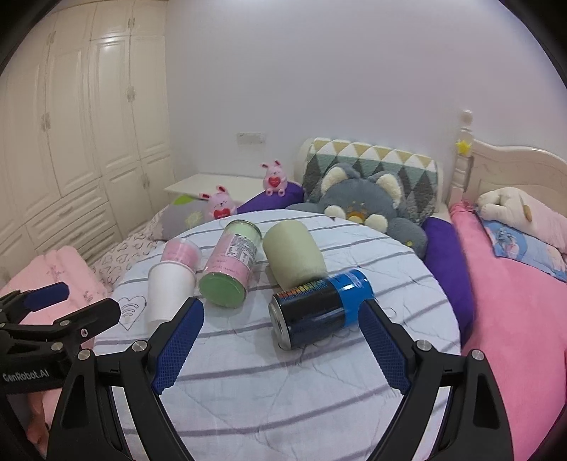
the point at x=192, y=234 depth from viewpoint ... 0.440 metres
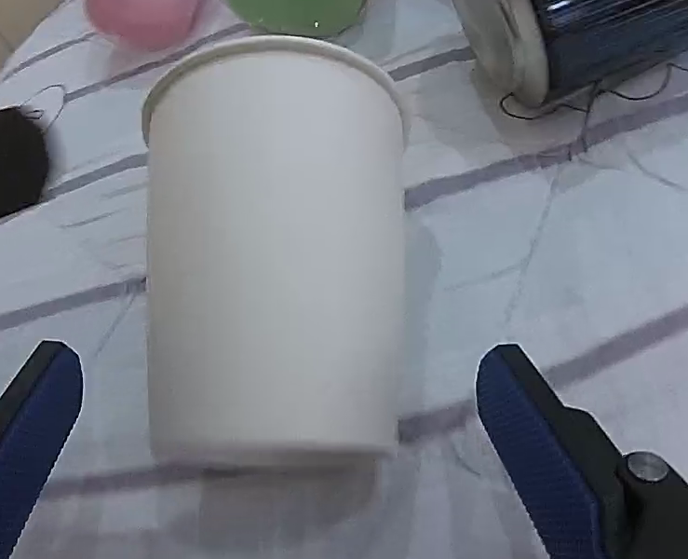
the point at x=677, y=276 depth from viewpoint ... 0.134 metres
